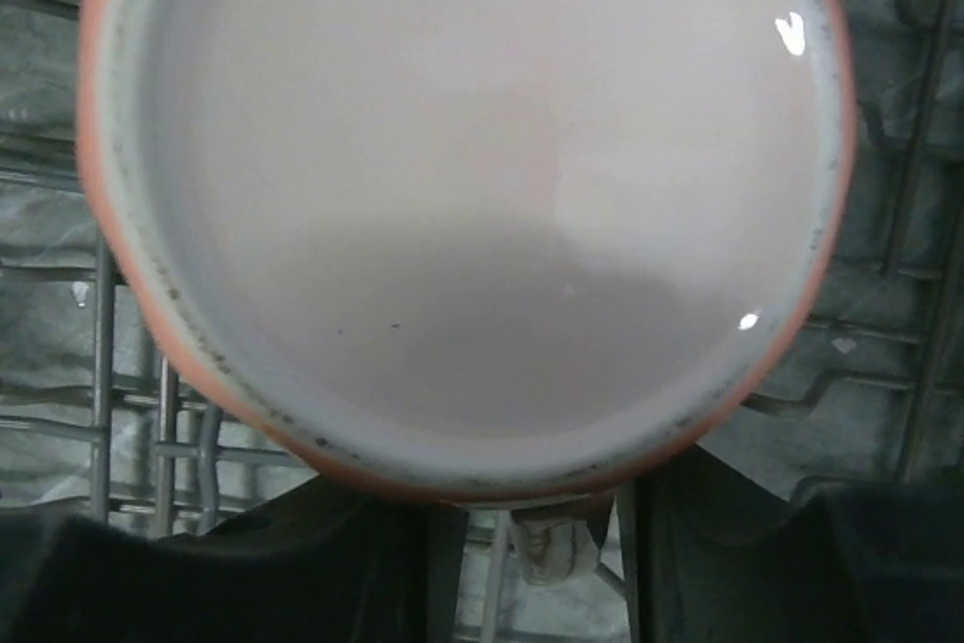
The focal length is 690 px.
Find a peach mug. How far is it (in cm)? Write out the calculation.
Pixel: (472, 179)
Opposite edges: (91, 203), (844, 203)
Size in the image = 844 - 91 = 753 px
True size: about 7.4 cm
Distance = focal length * true size / size in the image = 690 * 7.4 / 753 = 6.8 cm
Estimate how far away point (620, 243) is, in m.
0.07
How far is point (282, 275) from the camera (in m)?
0.07
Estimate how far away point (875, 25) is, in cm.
16.1
